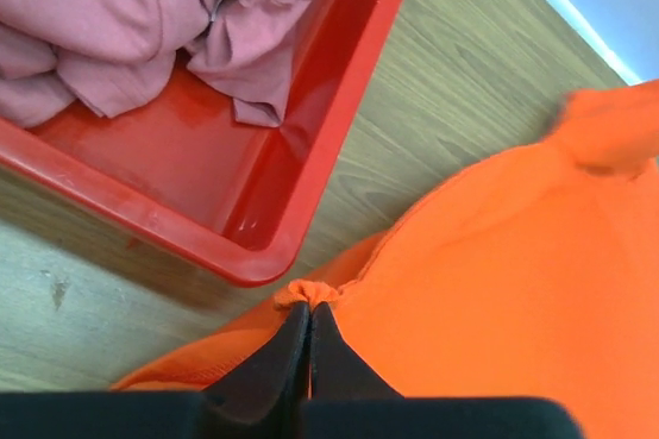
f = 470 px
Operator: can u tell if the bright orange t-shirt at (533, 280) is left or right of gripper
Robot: right
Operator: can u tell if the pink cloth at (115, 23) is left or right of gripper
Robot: left
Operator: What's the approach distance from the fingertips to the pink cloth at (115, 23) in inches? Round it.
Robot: 5
